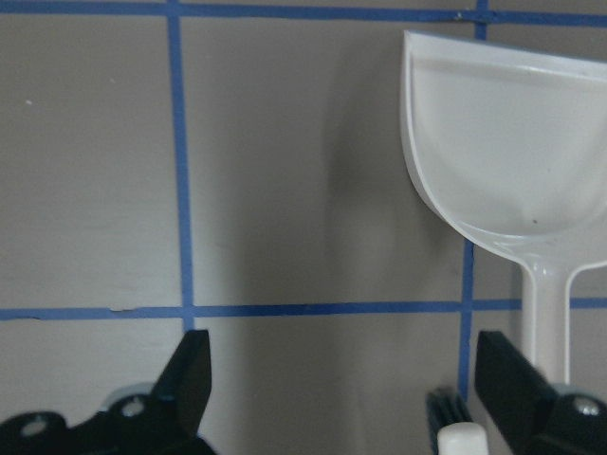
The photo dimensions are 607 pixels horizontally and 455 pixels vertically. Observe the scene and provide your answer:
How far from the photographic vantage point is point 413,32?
362mm

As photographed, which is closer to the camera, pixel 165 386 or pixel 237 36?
pixel 165 386

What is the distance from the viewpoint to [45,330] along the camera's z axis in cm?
36.4

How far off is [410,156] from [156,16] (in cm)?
23.1

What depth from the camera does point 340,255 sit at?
376 mm

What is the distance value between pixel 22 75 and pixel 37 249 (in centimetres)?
14.0

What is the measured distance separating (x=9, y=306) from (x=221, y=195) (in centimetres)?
19.7

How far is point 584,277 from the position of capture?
0.393 metres

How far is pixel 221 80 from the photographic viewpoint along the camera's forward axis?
1.173 ft

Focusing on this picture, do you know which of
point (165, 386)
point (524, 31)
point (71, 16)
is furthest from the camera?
point (524, 31)

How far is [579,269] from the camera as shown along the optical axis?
1.236 ft

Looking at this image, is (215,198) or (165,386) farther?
(215,198)

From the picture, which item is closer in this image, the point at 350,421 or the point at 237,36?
the point at 237,36

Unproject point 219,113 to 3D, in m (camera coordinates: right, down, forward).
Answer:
(-0.072, -0.093, 0.360)

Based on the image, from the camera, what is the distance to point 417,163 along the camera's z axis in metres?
0.335

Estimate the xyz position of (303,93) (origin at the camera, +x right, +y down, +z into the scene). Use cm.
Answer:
(-0.3, -11.0, 36.3)

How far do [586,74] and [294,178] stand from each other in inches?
10.51

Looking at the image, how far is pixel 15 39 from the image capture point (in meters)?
0.345

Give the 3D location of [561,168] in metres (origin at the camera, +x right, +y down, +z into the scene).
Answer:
(0.220, -0.051, 0.381)

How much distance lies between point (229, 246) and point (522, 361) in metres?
0.281

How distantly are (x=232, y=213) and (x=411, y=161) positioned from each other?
5.97 inches

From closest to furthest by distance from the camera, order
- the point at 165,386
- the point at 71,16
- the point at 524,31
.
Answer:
the point at 165,386 < the point at 71,16 < the point at 524,31

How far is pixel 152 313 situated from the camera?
368 millimetres
